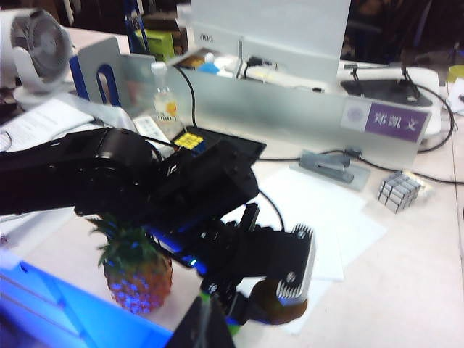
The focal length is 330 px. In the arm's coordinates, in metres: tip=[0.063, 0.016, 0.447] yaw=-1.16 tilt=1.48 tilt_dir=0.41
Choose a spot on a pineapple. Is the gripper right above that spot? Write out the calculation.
Pineapple: at (138, 270)
Going straight down, the gripper lands: below the image
Error right in the image ≈ -0.145 m
Error up in the image ≈ 0.248 m
Image right, in the arm's axes = (cos(yaw), sin(yaw)) = (cos(-1.16), sin(-1.16)) = (0.399, -0.917)
Image up, in the arm's axes = (-sin(yaw), cos(yaw)) = (0.917, 0.399)
Move = error right × image right + error up × image up = -0.145 × (0.399, -0.917) + 0.248 × (0.917, 0.399) = (0.170, 0.232) m
Target = tip + move = (0.063, 0.016) + (0.170, 0.232) = (0.233, 0.248) m
Length of the move = √(0.170² + 0.232²) = 0.288 m
Lined up (within 0.02 m)? 0.288 ≥ 0.02, so no
